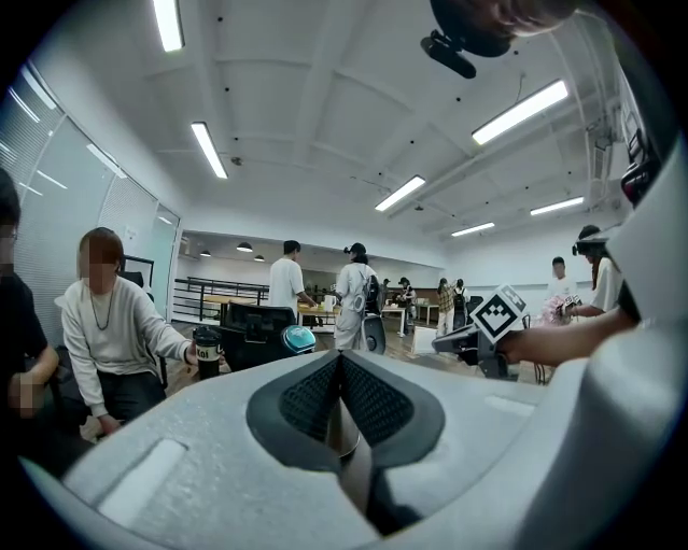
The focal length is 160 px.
**Question:** Now find how far the spot at x=390, y=196 is from the spot at x=218, y=208. In feet, please. Answer in a sentence.
**Answer:** The spot at x=218, y=208 and the spot at x=390, y=196 sit about 12.7 feet from each other.

**Question:** depth from camera for the spot at x=317, y=324
In feet, please. Answer in a sentence.
**Answer:** Looking through the camera, the spot at x=317, y=324 is about 14.1 feet away.

**Question:** What distance is the spot at x=267, y=173 from the camera at in feet? Answer in a sentence.
**Answer:** Along the camera's viewing axis, the spot at x=267, y=173 is 10.5 feet out.

**Question:** What depth does the camera see the spot at x=292, y=128 at in feet? Answer in a sentence.
**Answer:** From the viewpoint of this photo, the spot at x=292, y=128 is 7.1 feet away.

**Question:** Given the spot at x=268, y=235 and the spot at x=339, y=241, return the one closer to the camera. Answer in a sentence.
**Answer:** Of the spot at x=268, y=235 and the spot at x=339, y=241, nearest the camera position is the spot at x=268, y=235.

**Question:** Can you tell how far the spot at x=390, y=196 is from the camera in feet? Answer in a sentence.
**Answer:** In camera coordinates, the spot at x=390, y=196 has a depth of 8.9 feet.

